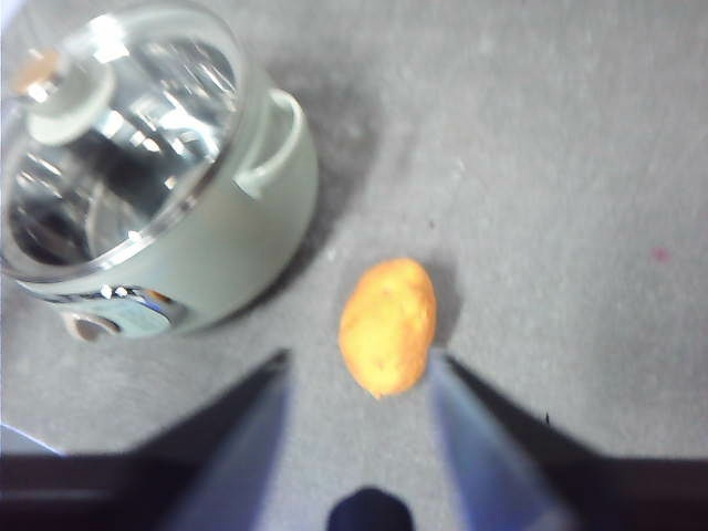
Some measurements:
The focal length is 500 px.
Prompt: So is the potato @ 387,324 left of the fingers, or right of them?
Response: My answer: right.

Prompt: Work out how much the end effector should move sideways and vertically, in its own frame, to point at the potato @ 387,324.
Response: It's 0.016 m to the right and 0.080 m down.

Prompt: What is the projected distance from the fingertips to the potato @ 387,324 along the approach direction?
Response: 0.168 m ahead.

